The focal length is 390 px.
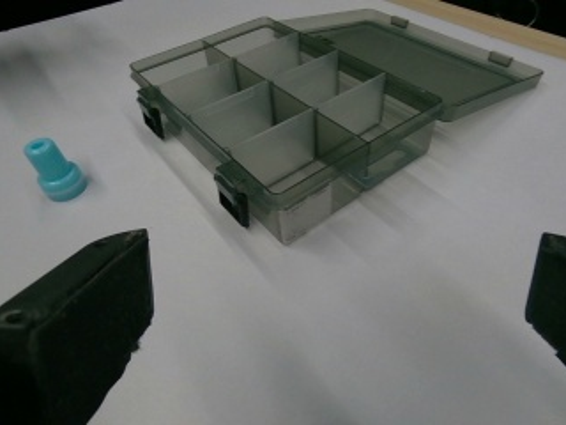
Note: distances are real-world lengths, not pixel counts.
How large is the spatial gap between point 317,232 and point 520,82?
21.2cm

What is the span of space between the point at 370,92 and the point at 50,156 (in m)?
0.21

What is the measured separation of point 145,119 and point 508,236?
26.4cm

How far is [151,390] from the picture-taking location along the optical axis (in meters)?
0.17

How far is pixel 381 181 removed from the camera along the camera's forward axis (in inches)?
9.75

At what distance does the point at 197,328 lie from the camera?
0.623ft

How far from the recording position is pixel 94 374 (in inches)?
2.70

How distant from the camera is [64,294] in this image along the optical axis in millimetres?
63

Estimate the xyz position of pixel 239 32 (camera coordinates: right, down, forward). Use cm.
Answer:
(-3.7, -15.6, 33.5)

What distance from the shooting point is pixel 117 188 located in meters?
0.27

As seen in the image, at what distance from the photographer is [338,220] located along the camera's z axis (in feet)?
0.75

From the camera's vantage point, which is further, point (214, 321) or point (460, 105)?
point (460, 105)

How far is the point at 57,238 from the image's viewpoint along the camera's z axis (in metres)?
0.24

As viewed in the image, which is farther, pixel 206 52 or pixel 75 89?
pixel 75 89

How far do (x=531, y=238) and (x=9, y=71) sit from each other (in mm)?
493

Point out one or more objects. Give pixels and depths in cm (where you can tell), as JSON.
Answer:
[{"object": "cap", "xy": [55, 169], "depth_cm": 25.0}, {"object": "box", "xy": [298, 114]}]

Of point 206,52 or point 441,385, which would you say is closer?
point 441,385

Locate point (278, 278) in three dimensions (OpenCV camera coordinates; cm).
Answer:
(-0.2, 3.5, 20.5)
